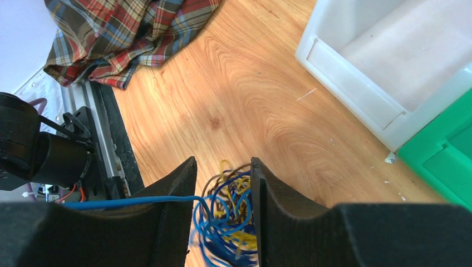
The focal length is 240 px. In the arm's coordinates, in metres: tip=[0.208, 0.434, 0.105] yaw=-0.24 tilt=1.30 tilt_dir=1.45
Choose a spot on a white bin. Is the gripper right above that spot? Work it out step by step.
White bin: pixel (384, 50)
Going straight down, the gripper lands at: (266, 188)
Error right in the image ≈ 0.123 m
Error up in the image ≈ 0.119 m
Image right, in the arm's axes = (cos(yaw), sin(yaw)) = (cos(-0.24), sin(-0.24)) = (0.971, -0.238)
Image up, in the arm's axes = (-sin(yaw), cos(yaw)) = (0.238, 0.971)
Move = error right × image right + error up × image up = 0.123 × (0.971, -0.238) + 0.119 × (0.238, 0.971) = (0.148, 0.086) m
Goal = tip + move = (0.208, 0.434) + (0.148, 0.086) = (0.356, 0.520) m
Length of the move = √(0.148² + 0.086²) = 0.171 m
Lined up (within 0.02 m)? 0.171 ≥ 0.02, so no
